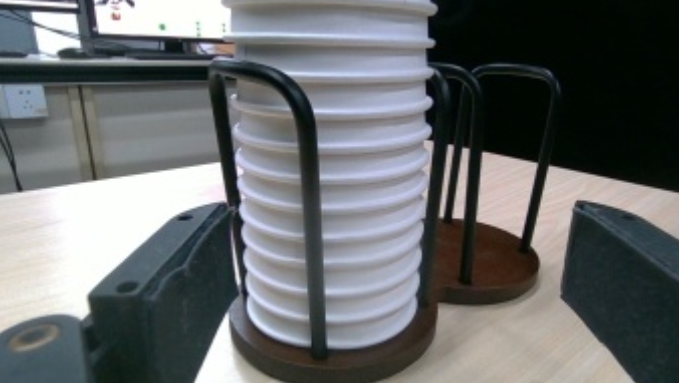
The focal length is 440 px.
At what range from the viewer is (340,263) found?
6.86 inches

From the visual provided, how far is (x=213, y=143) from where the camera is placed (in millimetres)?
1585

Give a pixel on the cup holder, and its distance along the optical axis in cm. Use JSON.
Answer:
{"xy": [332, 357], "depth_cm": 18.4}

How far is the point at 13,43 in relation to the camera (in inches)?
59.92

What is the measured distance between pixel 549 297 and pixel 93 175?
4.711 ft

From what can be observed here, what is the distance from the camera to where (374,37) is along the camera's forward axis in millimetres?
150

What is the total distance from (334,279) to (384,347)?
42 millimetres

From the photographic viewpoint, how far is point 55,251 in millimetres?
302

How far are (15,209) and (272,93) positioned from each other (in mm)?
340

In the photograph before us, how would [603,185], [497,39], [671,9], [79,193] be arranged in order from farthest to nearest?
[497,39], [671,9], [603,185], [79,193]

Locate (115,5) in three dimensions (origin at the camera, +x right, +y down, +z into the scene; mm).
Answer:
(-783, -654, 1560)

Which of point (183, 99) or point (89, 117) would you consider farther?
point (183, 99)

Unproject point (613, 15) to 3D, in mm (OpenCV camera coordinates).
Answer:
(597, -385, 926)

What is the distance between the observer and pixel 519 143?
1135 millimetres

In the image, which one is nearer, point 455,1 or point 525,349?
point 525,349

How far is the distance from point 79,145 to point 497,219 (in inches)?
52.53

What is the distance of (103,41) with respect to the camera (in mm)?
1577

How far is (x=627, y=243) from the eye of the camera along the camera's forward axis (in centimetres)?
7.6
